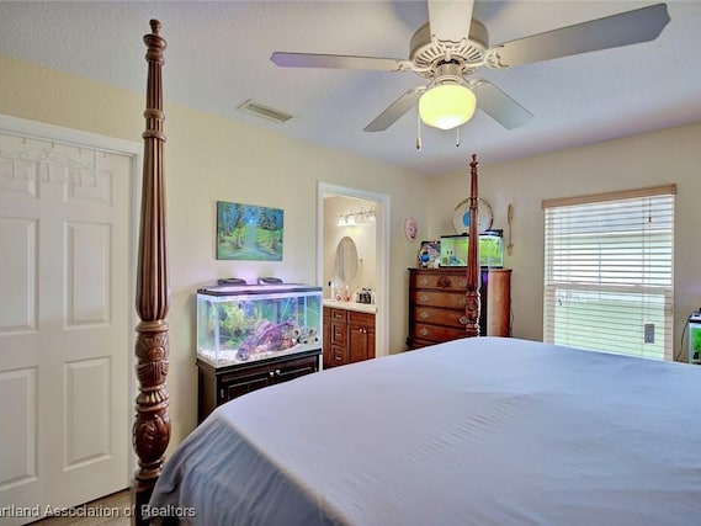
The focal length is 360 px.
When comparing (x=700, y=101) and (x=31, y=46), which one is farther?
(x=700, y=101)

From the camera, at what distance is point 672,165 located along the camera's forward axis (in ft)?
8.71

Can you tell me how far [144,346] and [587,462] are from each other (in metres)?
1.27

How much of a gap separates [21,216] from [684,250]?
14.0ft

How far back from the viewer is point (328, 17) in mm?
1546

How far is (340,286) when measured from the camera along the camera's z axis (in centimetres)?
498

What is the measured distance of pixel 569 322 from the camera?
320 centimetres

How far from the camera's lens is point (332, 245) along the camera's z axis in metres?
5.16

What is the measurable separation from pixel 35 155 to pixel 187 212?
0.80m

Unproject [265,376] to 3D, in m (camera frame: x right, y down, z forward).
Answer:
(-0.57, 0.77, 2.50)

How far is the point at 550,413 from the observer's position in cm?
115

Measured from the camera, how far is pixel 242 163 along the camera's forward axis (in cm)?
278

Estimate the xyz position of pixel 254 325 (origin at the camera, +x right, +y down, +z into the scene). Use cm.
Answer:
(-65, 43, 251)

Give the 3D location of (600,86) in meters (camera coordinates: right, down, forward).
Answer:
(1.45, -1.02, 2.05)

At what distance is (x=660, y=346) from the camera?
2712 millimetres

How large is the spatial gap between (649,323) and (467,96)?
8.45 feet

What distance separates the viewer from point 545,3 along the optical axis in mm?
1409

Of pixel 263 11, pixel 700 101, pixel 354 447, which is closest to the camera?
pixel 354 447

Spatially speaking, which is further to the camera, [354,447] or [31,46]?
[31,46]

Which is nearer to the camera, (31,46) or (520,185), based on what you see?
(31,46)

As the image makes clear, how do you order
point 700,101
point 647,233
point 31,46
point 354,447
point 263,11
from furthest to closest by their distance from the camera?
point 647,233, point 700,101, point 31,46, point 263,11, point 354,447

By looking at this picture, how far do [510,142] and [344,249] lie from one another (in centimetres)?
256

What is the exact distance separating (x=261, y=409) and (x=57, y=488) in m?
1.76
